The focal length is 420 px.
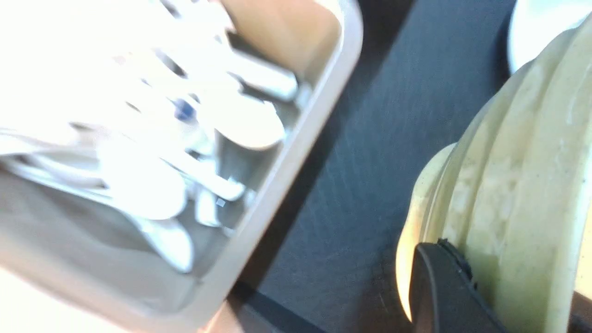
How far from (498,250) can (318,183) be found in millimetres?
255

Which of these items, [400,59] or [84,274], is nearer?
[84,274]

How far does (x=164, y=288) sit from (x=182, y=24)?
183mm

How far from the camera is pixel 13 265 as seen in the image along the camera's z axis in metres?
0.20

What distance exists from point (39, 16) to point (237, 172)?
170mm

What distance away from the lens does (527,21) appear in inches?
14.29

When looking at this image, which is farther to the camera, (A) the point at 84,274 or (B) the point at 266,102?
(B) the point at 266,102

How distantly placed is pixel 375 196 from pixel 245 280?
12.6 centimetres

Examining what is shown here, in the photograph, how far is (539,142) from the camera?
0.09 m

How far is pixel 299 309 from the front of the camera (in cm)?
33.4

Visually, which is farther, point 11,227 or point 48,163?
point 48,163

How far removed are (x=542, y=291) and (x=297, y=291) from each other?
0.27m

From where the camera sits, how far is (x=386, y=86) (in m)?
0.36

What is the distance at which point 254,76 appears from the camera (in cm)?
32.2

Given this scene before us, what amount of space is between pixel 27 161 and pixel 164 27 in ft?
0.48

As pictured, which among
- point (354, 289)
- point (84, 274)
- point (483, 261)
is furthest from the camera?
point (354, 289)

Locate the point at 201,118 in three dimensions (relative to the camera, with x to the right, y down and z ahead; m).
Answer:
(-0.071, -0.039, 0.306)

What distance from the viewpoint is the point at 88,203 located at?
0.33 meters

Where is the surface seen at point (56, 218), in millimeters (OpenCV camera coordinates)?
(-162, 31, 281)

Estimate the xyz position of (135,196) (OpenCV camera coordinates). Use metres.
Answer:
(-0.114, 0.018, 0.293)

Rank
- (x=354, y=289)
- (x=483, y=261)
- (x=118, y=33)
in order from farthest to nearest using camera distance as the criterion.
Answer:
(x=354, y=289) → (x=118, y=33) → (x=483, y=261)

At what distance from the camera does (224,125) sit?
306 mm

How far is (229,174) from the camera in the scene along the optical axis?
12.85 inches
